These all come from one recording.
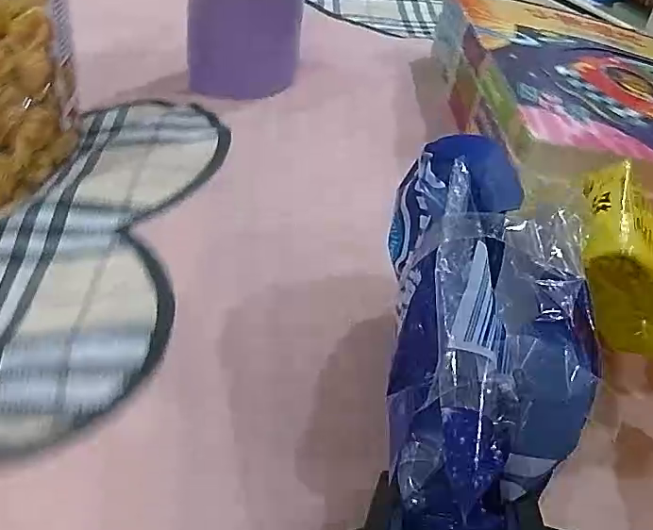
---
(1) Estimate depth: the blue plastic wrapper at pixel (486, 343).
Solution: About 0.109 metres.
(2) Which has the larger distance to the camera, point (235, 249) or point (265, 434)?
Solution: Point (235, 249).
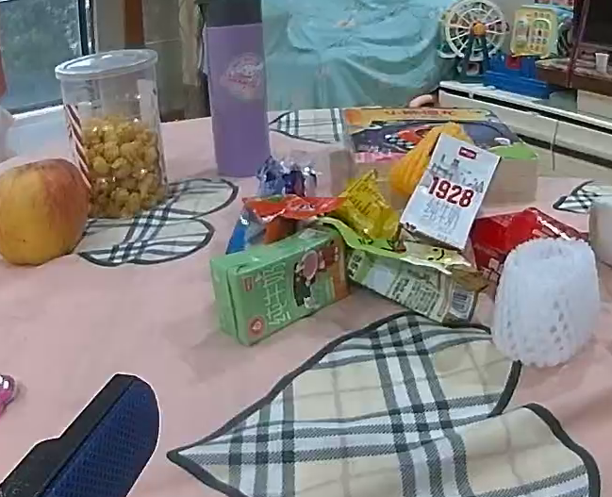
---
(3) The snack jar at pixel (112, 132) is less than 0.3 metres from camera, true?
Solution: No.
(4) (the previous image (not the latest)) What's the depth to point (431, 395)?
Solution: About 0.105 metres.
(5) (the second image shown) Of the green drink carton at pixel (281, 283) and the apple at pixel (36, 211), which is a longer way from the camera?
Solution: The apple.
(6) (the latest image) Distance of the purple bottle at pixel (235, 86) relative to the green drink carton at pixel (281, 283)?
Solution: About 0.306 metres.
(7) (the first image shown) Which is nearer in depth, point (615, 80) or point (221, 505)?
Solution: Point (221, 505).
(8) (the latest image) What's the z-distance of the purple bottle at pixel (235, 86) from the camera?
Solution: About 0.583 metres.
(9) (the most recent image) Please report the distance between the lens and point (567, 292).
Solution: About 0.289 metres.
